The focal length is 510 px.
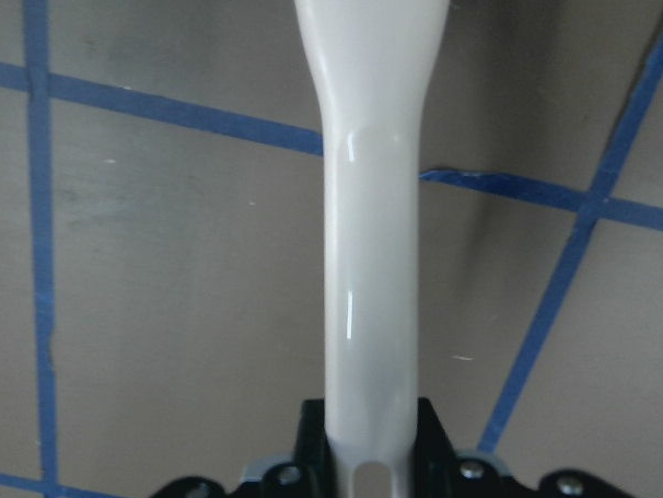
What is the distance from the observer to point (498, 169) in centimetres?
21.5

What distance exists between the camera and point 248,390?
27.1 centimetres

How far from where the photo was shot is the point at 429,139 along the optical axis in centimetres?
21.1

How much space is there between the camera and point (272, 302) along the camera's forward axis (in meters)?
0.25

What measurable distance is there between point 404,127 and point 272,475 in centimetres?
8.6

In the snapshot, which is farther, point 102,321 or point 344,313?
point 102,321

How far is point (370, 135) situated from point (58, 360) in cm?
22.8

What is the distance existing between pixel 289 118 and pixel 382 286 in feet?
0.36

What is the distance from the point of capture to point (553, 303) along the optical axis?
0.24 meters

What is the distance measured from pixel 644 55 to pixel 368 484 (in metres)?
0.19

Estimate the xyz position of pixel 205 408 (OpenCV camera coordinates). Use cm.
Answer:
(-6.9, 8.7, 27.7)

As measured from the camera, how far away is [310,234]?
0.758 feet

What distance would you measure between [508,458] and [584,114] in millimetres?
191

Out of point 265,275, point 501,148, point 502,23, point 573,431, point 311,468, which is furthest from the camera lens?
point 573,431

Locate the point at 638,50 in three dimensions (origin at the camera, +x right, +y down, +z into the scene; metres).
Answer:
(0.119, -0.077, 0.193)

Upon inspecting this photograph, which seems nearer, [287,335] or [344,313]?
[344,313]

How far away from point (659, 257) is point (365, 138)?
0.597ft

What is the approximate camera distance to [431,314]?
247 millimetres

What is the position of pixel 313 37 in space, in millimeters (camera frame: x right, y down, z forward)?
(-4, -52, 123)

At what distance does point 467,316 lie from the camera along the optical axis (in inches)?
9.73

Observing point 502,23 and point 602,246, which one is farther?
point 602,246

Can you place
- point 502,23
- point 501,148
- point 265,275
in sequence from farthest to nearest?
point 265,275 → point 501,148 → point 502,23

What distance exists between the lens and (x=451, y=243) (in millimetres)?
231
